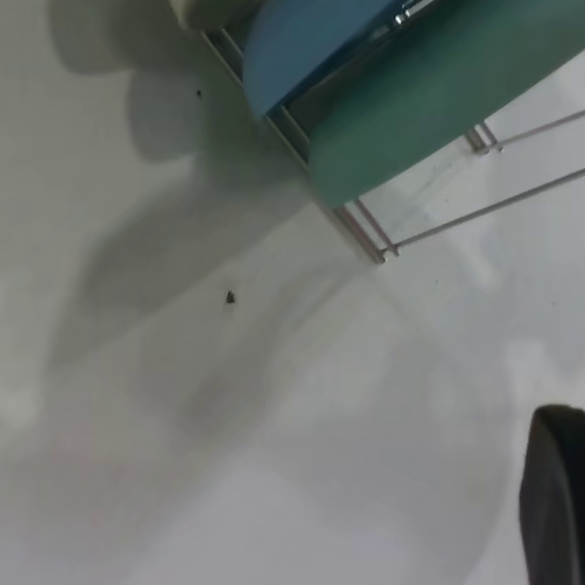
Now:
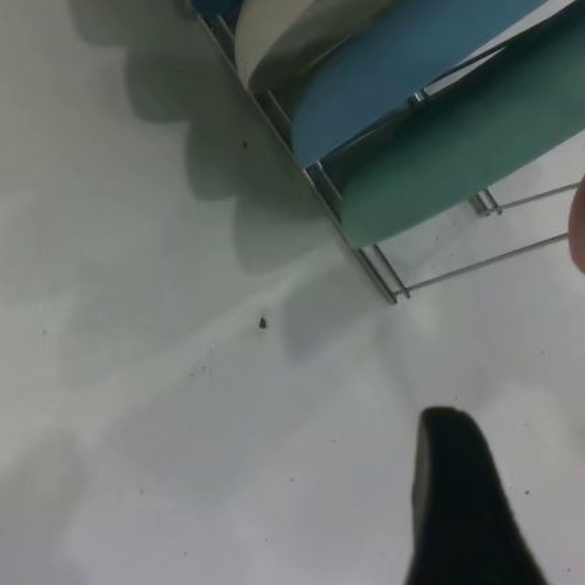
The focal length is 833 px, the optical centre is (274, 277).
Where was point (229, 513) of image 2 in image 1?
[202, 514]
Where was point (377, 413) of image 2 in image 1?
[368, 388]
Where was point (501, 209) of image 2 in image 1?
[501, 145]
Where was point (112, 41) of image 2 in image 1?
out of view
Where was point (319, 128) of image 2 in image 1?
[269, 69]
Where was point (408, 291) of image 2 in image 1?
[397, 247]
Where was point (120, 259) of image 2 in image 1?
[56, 237]
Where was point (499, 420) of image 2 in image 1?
[509, 384]
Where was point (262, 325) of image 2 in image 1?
[229, 299]
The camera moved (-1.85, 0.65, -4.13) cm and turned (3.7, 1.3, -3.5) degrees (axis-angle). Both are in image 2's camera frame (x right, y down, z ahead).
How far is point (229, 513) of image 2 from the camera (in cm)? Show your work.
Match in image 1: (202, 514)
Lens distortion: small
Corrected for the turn = (202, 514) rotated by (-3.7, -1.3, 3.5) degrees = (165, 568)
Shift in x = 165 - 229 = -64 px
Pixels from centre = 165 - 274 = -109 px
Depth = (focal length · move right - pixels from centre · move ahead) / shift = (833 · (-1.85) - (-109) · (-4.13)) / (-64) = (-1541.05 - 450.17) / (-64) = -1991.22 / (-64) = 31.1 cm
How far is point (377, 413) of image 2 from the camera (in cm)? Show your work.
Match in image 1: (368, 388)
Lens distortion: small
Corrected for the turn = (368, 388) rotated by (-3.7, -1.3, 3.5) degrees = (341, 448)
Shift in x = 341 - 377 = -36 px
Pixels from centre = 341 - 274 = 67 px
Depth = (focal length · move right - pixels from centre · move ahead) / shift = (833 · (-1.85) - 67 · (-4.13)) / (-36) = (-1541.05 - (-276.71)) / (-36) = -1264.34 / (-36) = 35.1 cm
